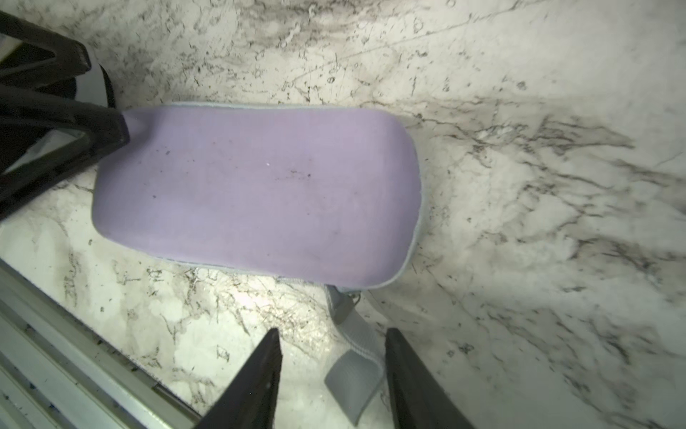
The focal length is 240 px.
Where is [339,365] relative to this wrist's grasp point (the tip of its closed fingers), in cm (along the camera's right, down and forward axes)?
(0.2, 2.9, 3.6)

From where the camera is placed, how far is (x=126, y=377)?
0.164 metres

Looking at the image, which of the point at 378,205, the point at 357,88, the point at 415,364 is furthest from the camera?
the point at 357,88

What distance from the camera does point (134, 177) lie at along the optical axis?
5.00 inches

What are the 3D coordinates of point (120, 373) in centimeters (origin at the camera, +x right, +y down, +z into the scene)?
(-14.7, 10.7, 16.6)

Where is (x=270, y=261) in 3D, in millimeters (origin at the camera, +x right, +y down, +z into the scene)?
(-29, 23, 110)

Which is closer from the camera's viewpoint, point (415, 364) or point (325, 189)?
point (415, 364)

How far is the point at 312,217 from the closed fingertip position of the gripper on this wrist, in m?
0.050

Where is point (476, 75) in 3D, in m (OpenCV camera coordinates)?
(0.085, -0.074, 0.144)

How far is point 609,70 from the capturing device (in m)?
0.129

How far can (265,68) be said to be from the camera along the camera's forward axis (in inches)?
7.12

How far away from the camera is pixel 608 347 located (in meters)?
0.108

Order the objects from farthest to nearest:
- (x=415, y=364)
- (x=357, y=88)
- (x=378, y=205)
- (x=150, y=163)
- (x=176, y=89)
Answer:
1. (x=176, y=89)
2. (x=357, y=88)
3. (x=150, y=163)
4. (x=378, y=205)
5. (x=415, y=364)

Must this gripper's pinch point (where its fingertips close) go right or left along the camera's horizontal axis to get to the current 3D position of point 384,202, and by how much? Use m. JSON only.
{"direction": "right", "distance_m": 0.022}

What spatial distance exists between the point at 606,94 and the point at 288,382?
22.6 centimetres

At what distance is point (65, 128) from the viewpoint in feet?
0.352

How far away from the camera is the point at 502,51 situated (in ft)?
0.469

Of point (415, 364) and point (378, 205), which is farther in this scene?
point (378, 205)

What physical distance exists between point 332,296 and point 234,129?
0.097 metres

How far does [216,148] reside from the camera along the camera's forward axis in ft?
0.412

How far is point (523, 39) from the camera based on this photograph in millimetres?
142

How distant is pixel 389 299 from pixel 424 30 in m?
0.158

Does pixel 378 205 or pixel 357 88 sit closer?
pixel 378 205

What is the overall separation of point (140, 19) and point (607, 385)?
403 millimetres

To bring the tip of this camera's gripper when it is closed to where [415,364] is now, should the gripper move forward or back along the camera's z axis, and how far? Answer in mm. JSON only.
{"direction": "back", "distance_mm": 22}

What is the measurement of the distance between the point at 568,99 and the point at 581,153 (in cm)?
2.9

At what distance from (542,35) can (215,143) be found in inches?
7.65
